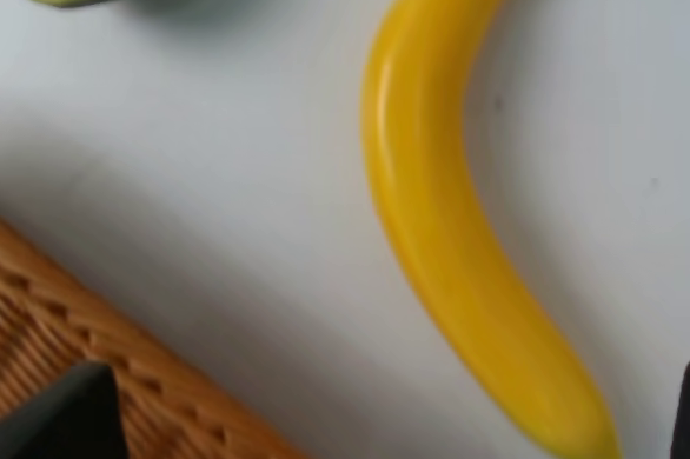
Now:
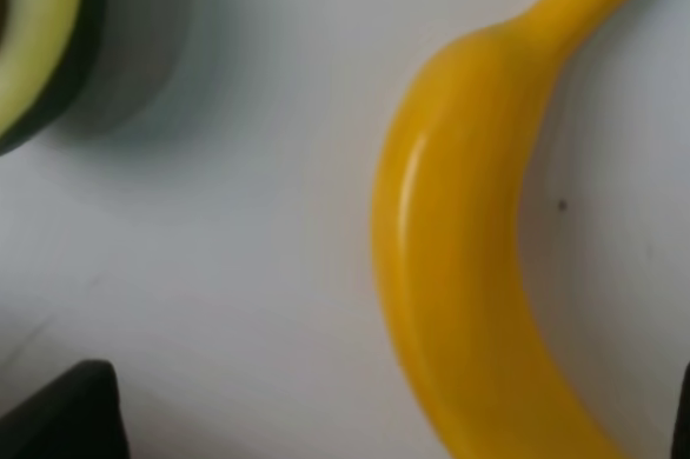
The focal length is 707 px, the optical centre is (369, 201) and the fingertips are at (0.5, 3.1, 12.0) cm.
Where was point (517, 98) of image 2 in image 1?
[469, 3]
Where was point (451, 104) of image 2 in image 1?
out of view
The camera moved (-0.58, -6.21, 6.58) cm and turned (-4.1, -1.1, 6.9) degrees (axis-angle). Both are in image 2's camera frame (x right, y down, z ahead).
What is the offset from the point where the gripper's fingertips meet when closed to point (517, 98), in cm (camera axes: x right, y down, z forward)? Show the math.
Same point in image 1: (469, 3)
Lens distortion: small
Corrected for the turn = (469, 3) rotated by (4.1, 1.1, -6.9) degrees = (457, -65)
Parallax in y = -65 - 98 = -163 px
Pixels from centre = -65 - 201 = -266 px
Depth = (focal length · move down - pixels from centre · move ahead) / parallax = (707 · (-6.21) - (-266) · 6.58) / (-163) = (-4390.47 - (-1750.28)) / (-163) = -2640.19 / (-163) = 16.2 cm
Right of the camera = (x - centre x) · depth / focal length = (517 - 369) · 16.2 / 707 = 3.4 cm
Down from the camera = (y - centre y) · depth / focal length = (98 - 201) · 16.2 / 707 = -2.4 cm
Offset = (right, down, depth) - fingertips = (3.4, -2.4, 16.2) - (0.5, 3.1, 12.0) = (2.9, -5.5, 4.2) cm
Between the fingers? no
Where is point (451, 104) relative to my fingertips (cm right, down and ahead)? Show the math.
Same point in image 1: out of view, so can't triangulate
Depth by eye ≈ 15.8 cm
Right of the camera = (x - centre x) · depth / focal length = (451 - 369) · 15.8 / 707 = 1.8 cm
Down from the camera = (y - centre y) · depth / focal length = (104 - 201) · 15.8 / 707 = -2.2 cm
Offset = (right, down, depth) - fingertips = (1.8, -2.2, 15.8) - (0.5, 3.1, 12.0) = (1.3, -5.3, 3.8) cm
Between the fingers? no
